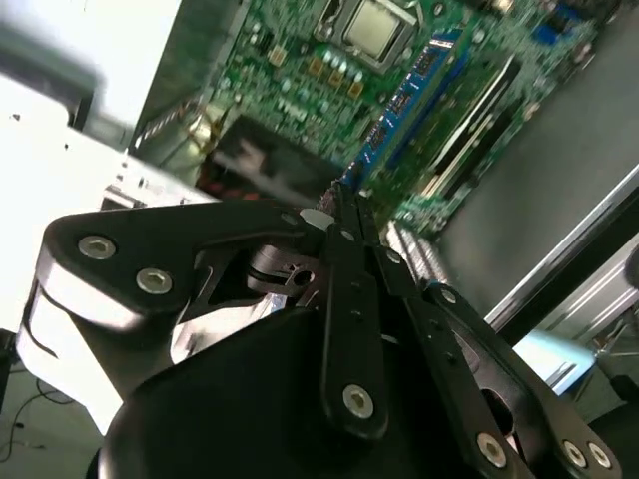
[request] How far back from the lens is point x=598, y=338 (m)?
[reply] 0.484
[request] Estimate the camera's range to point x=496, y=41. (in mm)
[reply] 309
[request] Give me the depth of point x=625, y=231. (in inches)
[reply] 8.4
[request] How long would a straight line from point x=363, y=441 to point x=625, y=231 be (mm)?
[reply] 224
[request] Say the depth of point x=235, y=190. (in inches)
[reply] 8.4
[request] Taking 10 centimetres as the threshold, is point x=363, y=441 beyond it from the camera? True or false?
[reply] False
